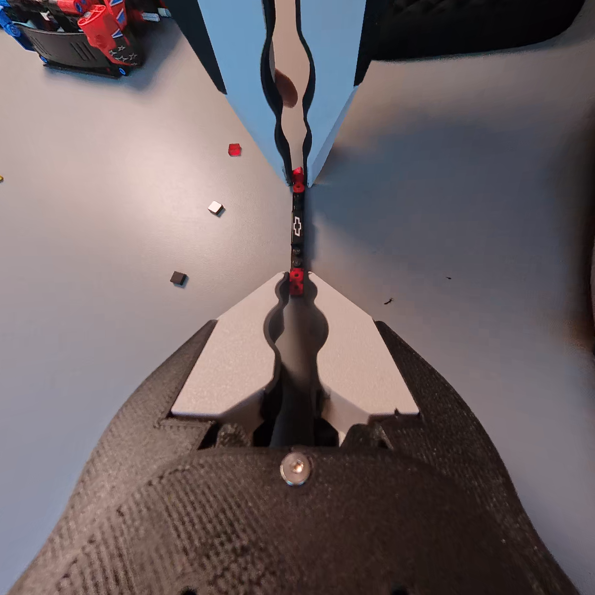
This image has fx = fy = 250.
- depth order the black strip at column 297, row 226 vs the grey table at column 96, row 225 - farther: The grey table
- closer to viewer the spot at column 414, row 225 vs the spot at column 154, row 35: The spot at column 414, row 225
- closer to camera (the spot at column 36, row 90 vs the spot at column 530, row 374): The spot at column 530, row 374
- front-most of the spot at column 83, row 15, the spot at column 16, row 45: The spot at column 83, row 15
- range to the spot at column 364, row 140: 0.182 m
